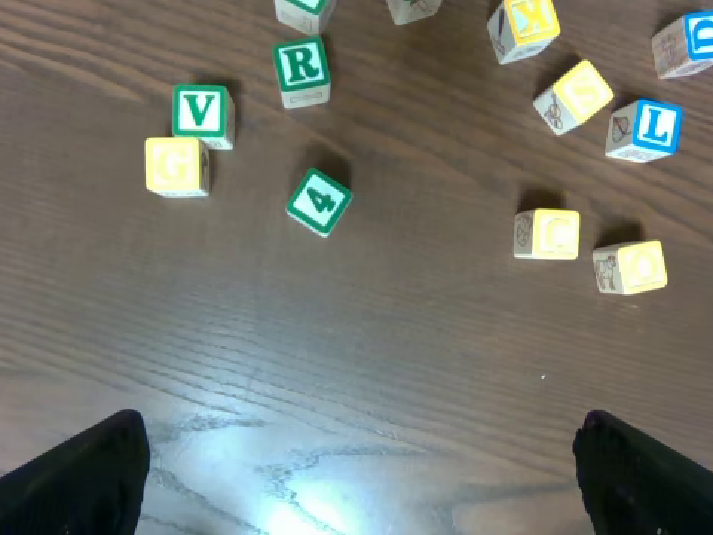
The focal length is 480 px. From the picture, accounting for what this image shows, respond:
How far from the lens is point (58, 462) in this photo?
0.072 m

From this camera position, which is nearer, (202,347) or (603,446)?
(603,446)

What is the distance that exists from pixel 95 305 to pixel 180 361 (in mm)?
63

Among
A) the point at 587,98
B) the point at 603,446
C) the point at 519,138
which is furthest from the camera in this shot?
the point at 519,138

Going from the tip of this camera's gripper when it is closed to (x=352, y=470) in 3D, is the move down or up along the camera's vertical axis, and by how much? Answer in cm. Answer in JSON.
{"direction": "down", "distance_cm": 9.9}

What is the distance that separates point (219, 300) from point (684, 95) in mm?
347

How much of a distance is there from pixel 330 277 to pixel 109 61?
0.194 m

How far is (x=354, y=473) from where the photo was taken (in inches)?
12.46

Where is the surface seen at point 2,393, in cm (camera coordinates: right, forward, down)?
(-22.0, 29.8, 7.8)

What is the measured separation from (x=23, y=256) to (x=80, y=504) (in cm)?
27.9

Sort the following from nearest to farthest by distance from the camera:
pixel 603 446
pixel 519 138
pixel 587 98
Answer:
1. pixel 603 446
2. pixel 587 98
3. pixel 519 138

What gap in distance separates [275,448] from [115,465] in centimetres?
24.1

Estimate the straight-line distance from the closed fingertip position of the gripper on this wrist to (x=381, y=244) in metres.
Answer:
0.227

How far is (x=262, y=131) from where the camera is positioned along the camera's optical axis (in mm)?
310

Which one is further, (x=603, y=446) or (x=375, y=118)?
(x=375, y=118)

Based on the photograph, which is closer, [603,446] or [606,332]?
[603,446]

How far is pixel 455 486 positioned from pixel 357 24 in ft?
1.026

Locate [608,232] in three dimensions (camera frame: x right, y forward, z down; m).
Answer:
(0.173, 0.329, -0.024)

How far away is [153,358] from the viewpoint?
0.305 meters

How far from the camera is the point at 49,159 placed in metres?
0.299

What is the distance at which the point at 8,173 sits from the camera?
0.297m

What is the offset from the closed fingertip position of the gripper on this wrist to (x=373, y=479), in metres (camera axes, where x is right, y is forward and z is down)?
(0.012, 0.222, 0.106)

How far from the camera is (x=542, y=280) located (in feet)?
1.068

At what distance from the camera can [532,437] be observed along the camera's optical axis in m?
0.326

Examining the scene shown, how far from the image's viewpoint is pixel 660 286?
0.986 feet

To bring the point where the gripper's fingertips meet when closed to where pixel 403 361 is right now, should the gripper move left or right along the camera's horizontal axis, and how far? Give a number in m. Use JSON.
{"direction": "right", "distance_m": 0.031}

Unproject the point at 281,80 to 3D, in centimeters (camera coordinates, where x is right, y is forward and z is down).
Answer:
(-4.4, 28.1, -10.9)
